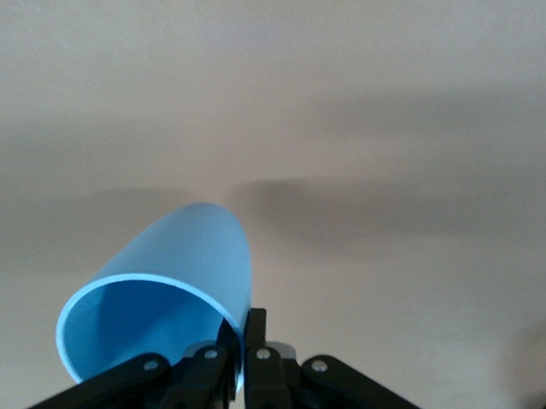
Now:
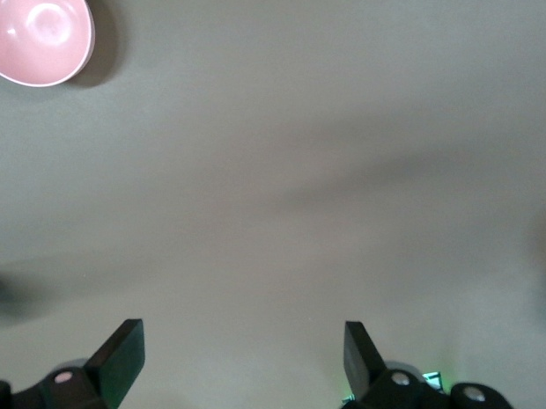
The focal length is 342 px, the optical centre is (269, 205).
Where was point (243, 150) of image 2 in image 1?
[73, 147]
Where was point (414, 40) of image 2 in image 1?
[388, 16]
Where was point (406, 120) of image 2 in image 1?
[349, 155]
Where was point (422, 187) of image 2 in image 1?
[357, 260]
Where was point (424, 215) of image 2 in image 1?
[353, 297]
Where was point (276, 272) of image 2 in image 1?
hidden
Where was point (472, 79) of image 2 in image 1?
[476, 110]
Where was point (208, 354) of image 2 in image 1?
[29, 401]
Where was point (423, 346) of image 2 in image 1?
out of view
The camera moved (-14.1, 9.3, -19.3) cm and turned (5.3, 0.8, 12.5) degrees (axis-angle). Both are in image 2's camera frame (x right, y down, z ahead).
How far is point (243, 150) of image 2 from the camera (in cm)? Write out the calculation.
In image 1: (73, 147)
Lens distortion: small
With the camera's turn undone = (73, 147) rotated by (-5.3, -0.8, -12.5) degrees = (63, 223)
Shift in x = 63 - 243 = -180 px
Pixels from centre = 63 - 269 = -206 px
Depth = (focal length × move right - pixels from centre × move ahead) / shift = (342 × (-14.1) - (-206) × (-19.3)) / (-180) = (-4822.2 - 3975.8) / (-180) = -8798 / (-180) = 48.9 cm
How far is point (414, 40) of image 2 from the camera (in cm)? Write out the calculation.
In image 1: (388, 16)
Lens distortion: small
With the camera's turn undone = (388, 16) rotated by (-5.3, -0.8, -12.5) degrees = (339, 37)
Shift in x = 339 - 414 = -75 px
Pixels from centre = 339 - 269 = 70 px
Depth = (focal length × move right - pixels from centre × move ahead) / shift = (342 × (-14.1) - 70 × (-19.3)) / (-75) = (-4822.2 - (-1351)) / (-75) = -3471.2 / (-75) = 46.3 cm
